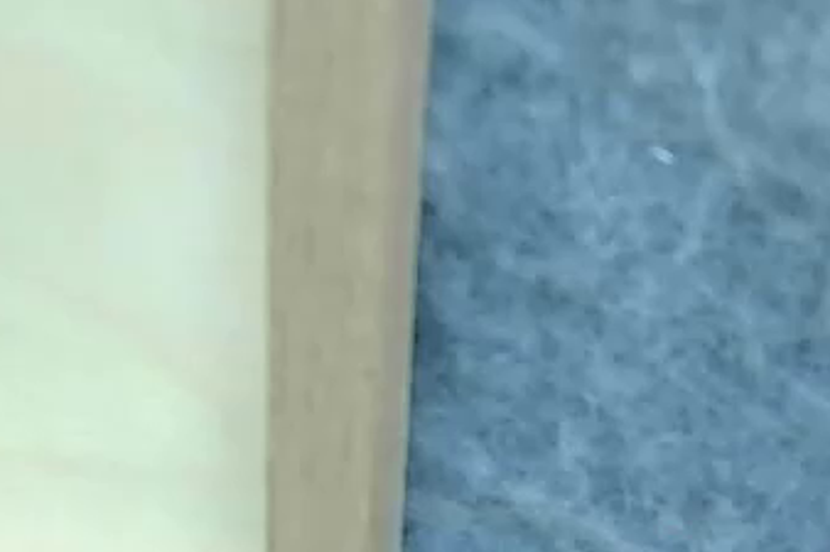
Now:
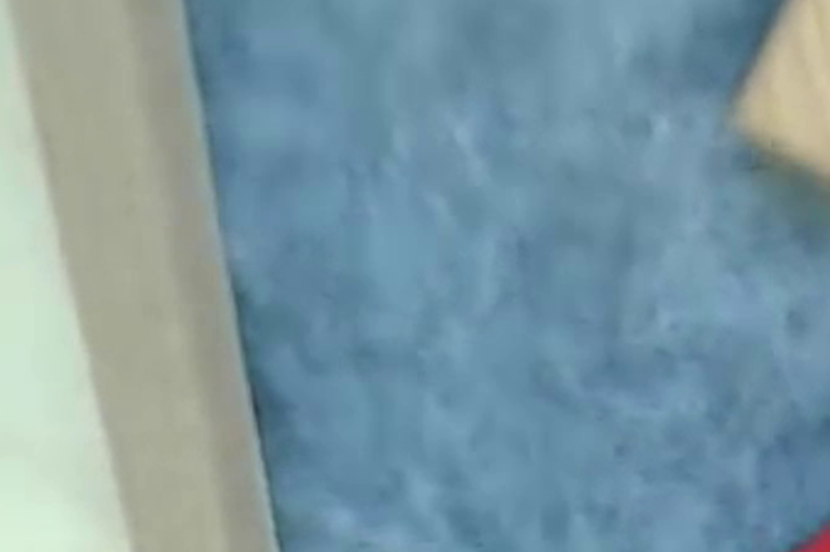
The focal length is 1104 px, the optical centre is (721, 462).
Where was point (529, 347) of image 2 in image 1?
[718, 314]
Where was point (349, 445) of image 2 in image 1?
[503, 387]
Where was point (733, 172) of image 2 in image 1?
out of view
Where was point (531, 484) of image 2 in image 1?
[685, 457]
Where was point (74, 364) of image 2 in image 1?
[227, 254]
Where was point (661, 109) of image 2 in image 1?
out of view
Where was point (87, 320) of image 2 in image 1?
[269, 209]
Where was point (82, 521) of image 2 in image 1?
[194, 424]
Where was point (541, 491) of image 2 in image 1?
[693, 467]
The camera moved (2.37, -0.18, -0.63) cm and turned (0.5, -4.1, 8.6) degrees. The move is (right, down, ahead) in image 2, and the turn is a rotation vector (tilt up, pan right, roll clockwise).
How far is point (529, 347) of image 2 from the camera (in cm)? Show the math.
In image 1: (718, 314)
Lens distortion: small
With the camera's turn undone = (718, 314) rotated by (-0.5, 4.1, -8.6) degrees = (775, 320)
Parallax in x = 775 - 529 = 246 px
Pixels from centre = 775 - 721 = 54 px
Depth = (focal length * move right - pixels from centre * move ahead) / parallax = (1104 * 2.37 - 54 * (-0.63)) / 246 = (2616.48 - (-34.02)) / 246 = 2650.5 / 246 = 10.8 cm
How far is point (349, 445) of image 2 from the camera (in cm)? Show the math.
In image 1: (503, 387)
Lens distortion: small
With the camera's turn undone = (503, 387) rotated by (-0.5, 4.1, -8.6) degrees = (576, 425)
Parallax in x = 576 - 349 = 227 px
Pixels from centre = 576 - 721 = -145 px
Depth = (focal length * move right - pixels from centre * move ahead) / parallax = (1104 * 2.37 - (-145) * (-0.63)) / 227 = (2616.48 - 91.35) / 227 = 2525.13 / 227 = 11.1 cm
